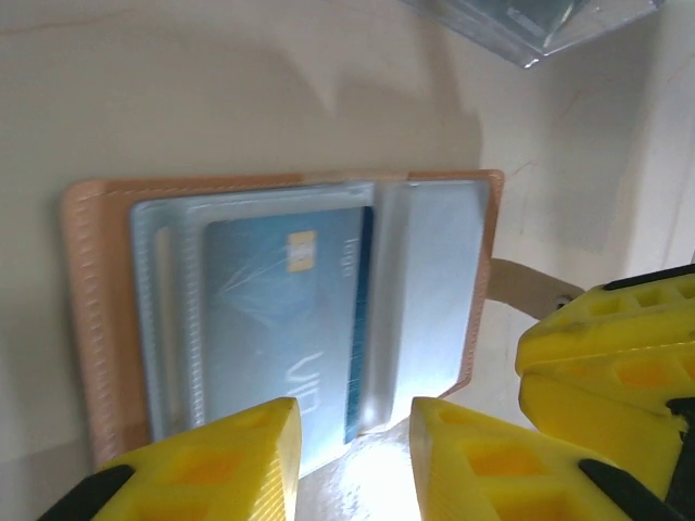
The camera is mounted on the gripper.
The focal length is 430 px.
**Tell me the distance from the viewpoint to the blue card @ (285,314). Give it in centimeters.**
11.4 cm from the camera.

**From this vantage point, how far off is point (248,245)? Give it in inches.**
That's 4.1 in.

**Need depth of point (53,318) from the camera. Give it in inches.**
It's about 3.6 in away.

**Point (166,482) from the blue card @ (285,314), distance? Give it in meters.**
Best guess: 0.057 m.

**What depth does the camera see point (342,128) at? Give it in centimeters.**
Point (342,128) sits about 12.7 cm away.

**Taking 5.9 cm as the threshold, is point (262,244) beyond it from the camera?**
Yep.

